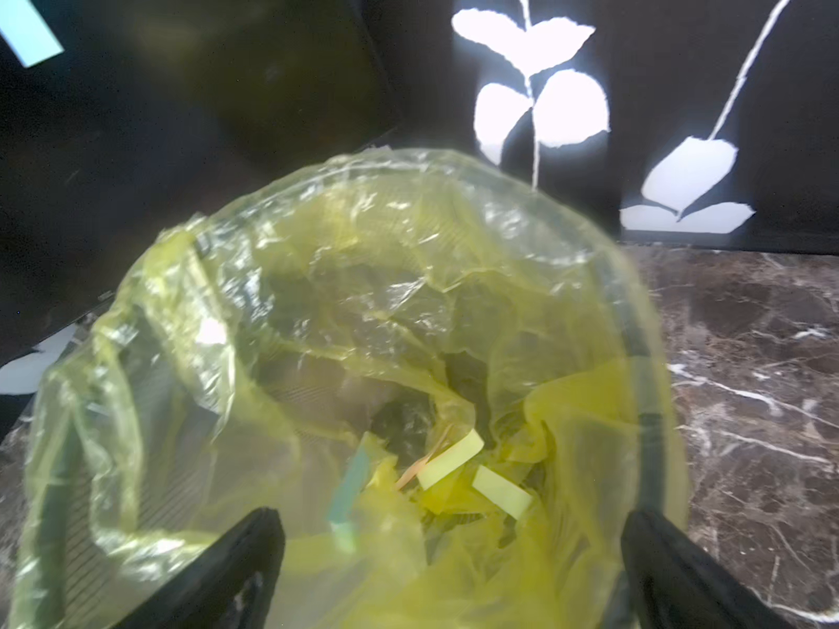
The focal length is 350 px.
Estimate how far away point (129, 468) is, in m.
0.152
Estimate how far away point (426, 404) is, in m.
0.374
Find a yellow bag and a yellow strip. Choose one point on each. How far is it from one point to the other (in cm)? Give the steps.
Yellow bag: pixel (395, 311), depth ≈ 27.4 cm
Yellow strip: pixel (468, 447), depth ≈ 32.7 cm
Gap across the image ≈ 13.0 cm
Depth gap = 32.7 - 27.4 = 5.3 cm
Total distance = sqrt(gap across the image^2 + depth gap^2) = sqrt(13.0^2 + 5.3^2) = 14.0 cm
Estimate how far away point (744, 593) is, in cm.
6.4
